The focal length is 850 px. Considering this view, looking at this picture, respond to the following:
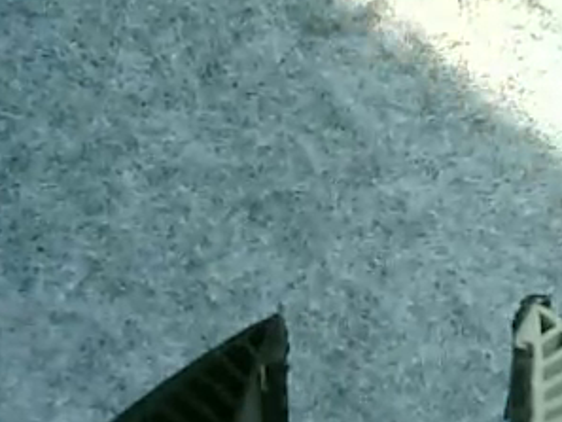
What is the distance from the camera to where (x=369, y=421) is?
0.165 metres

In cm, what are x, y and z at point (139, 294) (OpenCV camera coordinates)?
(-2.7, 1.6, 16.5)

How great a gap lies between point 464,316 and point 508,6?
62 millimetres

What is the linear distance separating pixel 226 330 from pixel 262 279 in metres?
0.012

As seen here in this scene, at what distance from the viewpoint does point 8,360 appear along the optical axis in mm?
164

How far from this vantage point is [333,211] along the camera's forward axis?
6.54 inches

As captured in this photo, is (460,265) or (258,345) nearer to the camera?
(258,345)

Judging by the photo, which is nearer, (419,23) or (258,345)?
(258,345)

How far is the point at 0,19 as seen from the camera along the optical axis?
16.6cm

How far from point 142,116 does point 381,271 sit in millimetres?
55

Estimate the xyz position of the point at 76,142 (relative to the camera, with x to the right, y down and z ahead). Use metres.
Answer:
(-0.039, -0.013, 0.166)

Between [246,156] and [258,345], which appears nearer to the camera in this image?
[258,345]

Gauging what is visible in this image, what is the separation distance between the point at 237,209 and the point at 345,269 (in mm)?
24

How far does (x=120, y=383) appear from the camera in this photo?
0.164 m

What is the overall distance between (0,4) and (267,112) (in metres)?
0.054

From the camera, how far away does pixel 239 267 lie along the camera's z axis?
6.51 inches

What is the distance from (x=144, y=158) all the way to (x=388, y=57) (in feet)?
0.169

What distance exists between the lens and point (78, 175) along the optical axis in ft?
0.543

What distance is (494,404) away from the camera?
0.166 m

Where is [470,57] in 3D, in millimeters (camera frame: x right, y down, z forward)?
(38, -30, 168)

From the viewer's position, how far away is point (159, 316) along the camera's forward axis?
16.5 cm
